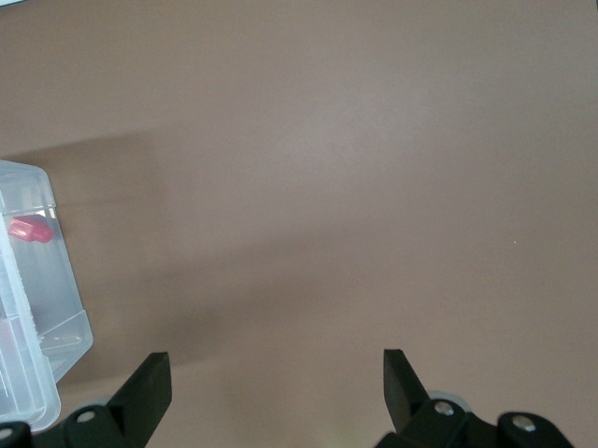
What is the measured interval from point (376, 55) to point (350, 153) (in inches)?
6.32

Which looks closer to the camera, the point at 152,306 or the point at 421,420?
the point at 421,420

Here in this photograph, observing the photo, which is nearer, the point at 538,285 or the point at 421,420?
the point at 421,420

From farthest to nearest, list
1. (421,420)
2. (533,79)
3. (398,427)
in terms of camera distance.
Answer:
(533,79)
(398,427)
(421,420)

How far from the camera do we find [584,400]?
637mm

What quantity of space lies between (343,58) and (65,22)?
448mm

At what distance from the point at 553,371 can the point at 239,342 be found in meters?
0.557

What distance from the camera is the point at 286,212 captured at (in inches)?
24.02

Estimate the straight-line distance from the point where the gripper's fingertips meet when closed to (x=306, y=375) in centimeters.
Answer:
52.1

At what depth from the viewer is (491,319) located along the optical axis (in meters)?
0.626

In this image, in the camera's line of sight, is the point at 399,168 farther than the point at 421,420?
Yes

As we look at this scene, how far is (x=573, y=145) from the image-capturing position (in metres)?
0.585

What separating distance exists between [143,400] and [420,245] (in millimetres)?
553

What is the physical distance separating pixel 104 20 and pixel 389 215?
0.562m

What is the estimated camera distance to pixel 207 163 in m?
0.598

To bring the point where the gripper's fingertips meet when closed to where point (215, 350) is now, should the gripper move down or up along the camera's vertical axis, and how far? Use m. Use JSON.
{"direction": "down", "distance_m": 0.160}

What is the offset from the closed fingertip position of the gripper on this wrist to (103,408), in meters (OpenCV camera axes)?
(-0.049, -0.005, -0.056)

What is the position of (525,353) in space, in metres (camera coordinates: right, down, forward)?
(0.395, 0.226, 0.631)

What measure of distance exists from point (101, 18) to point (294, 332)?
2.002 feet

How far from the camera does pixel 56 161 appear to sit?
587mm

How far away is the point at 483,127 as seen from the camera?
586 mm

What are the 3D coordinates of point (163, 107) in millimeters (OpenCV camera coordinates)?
(-224, -192, 587)

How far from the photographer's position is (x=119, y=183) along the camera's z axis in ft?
1.950

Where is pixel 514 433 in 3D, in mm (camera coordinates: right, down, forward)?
(55, 53, 92)

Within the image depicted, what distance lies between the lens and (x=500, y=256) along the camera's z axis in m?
0.613

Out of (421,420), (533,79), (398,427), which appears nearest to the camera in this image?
(421,420)

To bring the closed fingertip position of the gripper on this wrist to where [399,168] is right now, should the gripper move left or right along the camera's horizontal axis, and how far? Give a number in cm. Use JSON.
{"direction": "right", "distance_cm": 17.3}
